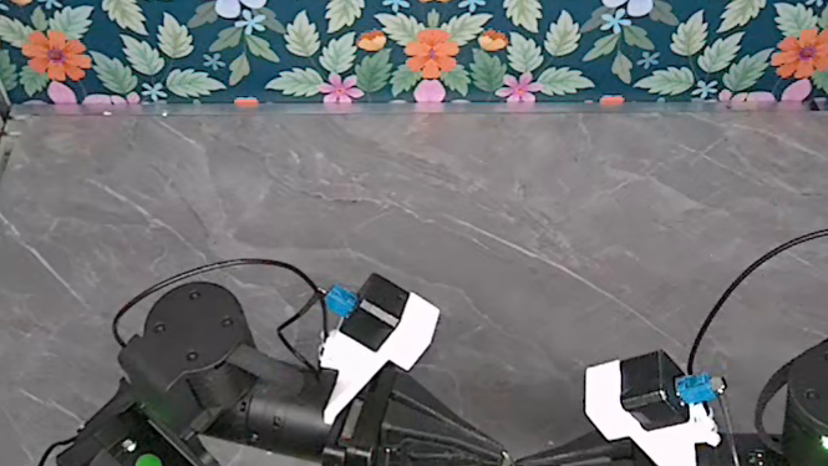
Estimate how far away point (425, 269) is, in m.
1.077
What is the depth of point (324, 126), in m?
1.211
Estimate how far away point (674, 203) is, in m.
1.134
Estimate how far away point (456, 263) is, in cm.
108.1
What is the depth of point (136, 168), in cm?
118.0
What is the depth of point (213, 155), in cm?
119.5
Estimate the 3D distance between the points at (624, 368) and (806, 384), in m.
0.090
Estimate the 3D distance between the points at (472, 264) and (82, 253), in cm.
46.5
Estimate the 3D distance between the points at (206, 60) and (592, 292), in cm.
57.8
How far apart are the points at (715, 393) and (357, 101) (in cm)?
85.3
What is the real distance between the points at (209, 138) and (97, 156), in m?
0.144
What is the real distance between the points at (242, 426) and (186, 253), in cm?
54.7
